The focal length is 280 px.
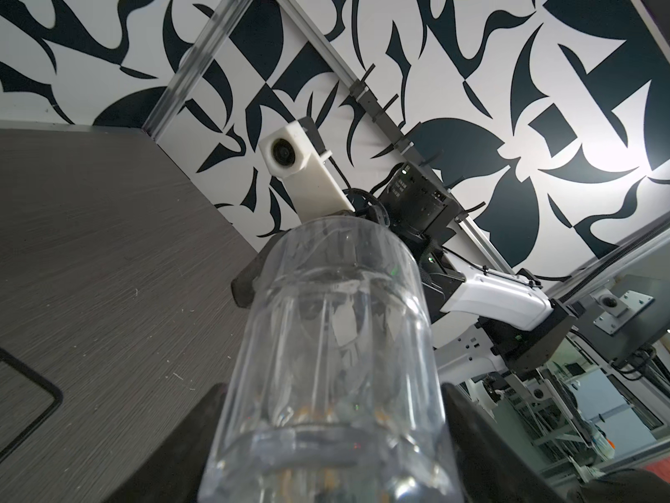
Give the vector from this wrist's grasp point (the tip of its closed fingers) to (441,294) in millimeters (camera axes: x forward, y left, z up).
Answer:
(217, -120, 4)

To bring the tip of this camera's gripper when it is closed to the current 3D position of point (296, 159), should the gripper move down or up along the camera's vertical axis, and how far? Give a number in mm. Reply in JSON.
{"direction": "up", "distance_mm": 111}

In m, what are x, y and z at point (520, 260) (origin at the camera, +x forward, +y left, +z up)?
(0.726, -0.473, -0.021)

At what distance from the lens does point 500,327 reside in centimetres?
41.7

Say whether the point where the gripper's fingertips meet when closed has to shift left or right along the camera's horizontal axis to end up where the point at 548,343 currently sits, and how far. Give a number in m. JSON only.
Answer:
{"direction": "right", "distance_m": 0.297}

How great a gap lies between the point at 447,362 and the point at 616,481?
215.8 centimetres

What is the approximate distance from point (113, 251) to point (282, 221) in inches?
16.98

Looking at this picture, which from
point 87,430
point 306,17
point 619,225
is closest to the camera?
point 87,430

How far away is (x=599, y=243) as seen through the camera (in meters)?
0.683

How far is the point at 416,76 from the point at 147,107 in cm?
67.0

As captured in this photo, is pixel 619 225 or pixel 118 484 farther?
pixel 619 225

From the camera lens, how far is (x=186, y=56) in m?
0.667

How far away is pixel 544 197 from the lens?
0.672m

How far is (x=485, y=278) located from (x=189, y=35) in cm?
77.4

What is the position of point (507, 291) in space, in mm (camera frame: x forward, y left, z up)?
(371, -223, -48)

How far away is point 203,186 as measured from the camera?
2.668 feet

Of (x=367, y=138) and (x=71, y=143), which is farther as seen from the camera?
(x=367, y=138)

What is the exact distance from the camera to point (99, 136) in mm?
568

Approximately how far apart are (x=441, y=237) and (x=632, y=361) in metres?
0.614

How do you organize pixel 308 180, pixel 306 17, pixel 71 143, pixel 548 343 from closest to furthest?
pixel 308 180 < pixel 548 343 < pixel 71 143 < pixel 306 17

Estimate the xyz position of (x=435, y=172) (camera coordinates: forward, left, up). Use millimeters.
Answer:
(693, -248, 184)

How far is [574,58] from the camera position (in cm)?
58.1

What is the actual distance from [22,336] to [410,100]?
752mm

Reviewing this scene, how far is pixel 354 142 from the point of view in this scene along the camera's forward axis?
71.1cm

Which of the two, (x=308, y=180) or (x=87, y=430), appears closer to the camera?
(x=308, y=180)

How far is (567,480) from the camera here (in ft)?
0.198

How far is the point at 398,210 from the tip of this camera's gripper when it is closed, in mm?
202
